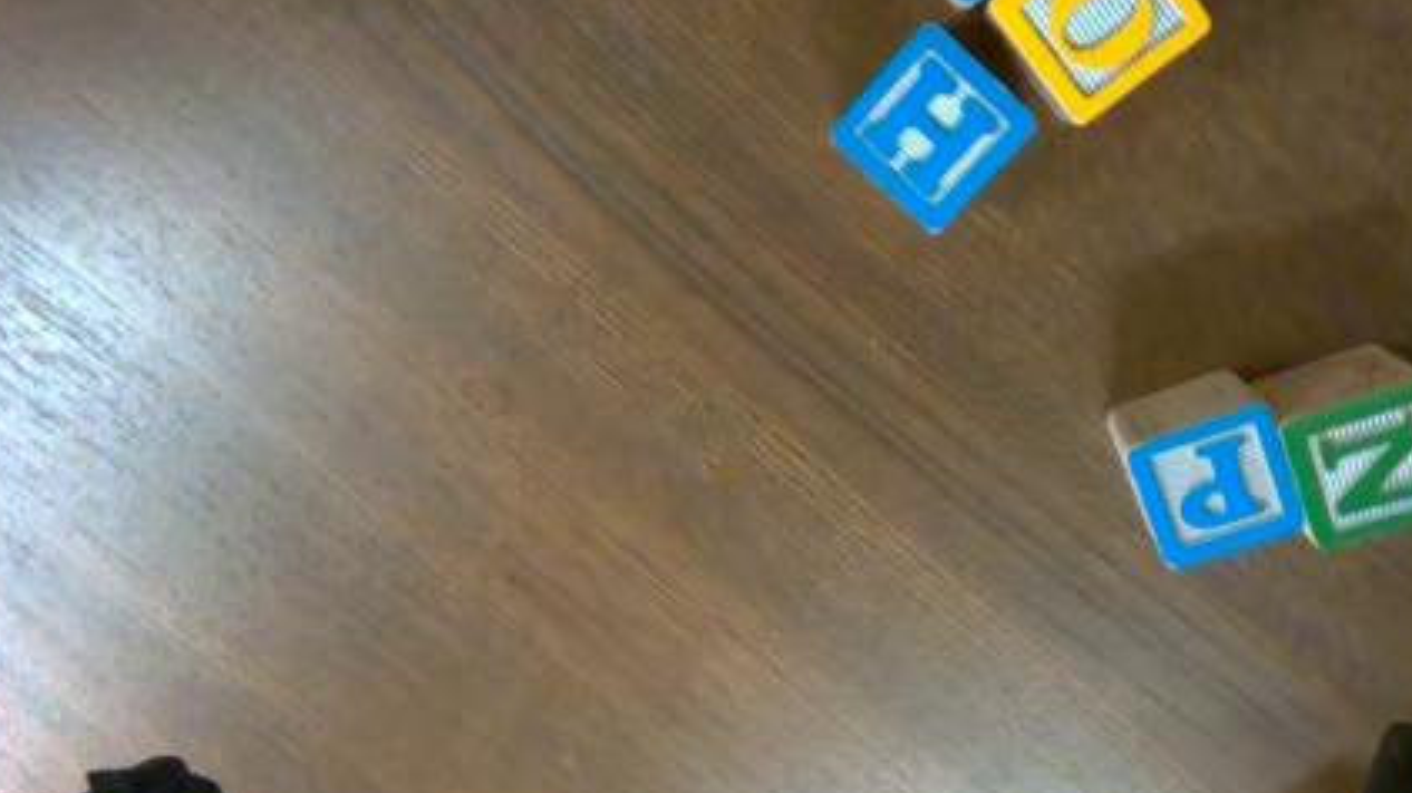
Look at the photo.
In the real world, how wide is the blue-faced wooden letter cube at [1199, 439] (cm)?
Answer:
3.0 cm
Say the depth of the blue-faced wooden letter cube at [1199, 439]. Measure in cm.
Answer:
22.4 cm
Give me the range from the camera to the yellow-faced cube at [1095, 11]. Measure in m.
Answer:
0.205 m
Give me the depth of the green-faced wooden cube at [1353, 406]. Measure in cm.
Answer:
21.7 cm
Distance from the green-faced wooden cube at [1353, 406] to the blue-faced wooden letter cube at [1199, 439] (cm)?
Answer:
3.0 cm
